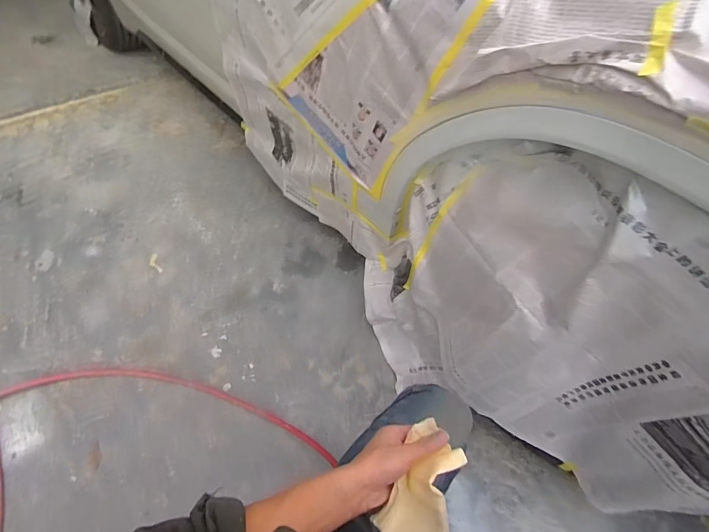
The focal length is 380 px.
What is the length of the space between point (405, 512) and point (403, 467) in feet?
0.205

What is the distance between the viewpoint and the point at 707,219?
0.432 m

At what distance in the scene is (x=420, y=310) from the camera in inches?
36.64

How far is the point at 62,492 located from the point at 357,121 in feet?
3.322

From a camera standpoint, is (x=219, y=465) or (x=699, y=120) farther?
(x=219, y=465)

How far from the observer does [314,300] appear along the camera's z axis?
115.6 centimetres

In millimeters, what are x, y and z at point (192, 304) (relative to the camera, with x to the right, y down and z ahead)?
(-483, 114, 1114)

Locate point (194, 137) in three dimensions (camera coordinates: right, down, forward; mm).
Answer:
(-710, -567, 1640)

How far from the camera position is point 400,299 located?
971 millimetres

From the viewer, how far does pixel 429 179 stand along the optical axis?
73.9cm

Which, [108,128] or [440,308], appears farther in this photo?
[108,128]

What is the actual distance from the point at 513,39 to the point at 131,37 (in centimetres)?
216.1

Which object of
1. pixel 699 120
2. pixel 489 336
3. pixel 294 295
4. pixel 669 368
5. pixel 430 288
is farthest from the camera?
pixel 294 295

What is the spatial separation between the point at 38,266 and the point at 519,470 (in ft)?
4.894

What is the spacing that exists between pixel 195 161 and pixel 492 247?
51.80 inches

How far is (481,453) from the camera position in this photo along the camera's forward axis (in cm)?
90.5

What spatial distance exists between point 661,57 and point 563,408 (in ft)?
1.906

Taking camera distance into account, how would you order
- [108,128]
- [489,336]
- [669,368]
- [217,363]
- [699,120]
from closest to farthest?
[699,120] → [669,368] → [489,336] → [217,363] → [108,128]

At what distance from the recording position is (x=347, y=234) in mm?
1115

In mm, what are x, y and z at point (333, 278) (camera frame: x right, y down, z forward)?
(-69, 37, 1208)

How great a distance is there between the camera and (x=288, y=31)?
754mm

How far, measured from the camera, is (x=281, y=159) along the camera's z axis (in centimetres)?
112.5

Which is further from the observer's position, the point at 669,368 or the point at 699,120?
the point at 669,368
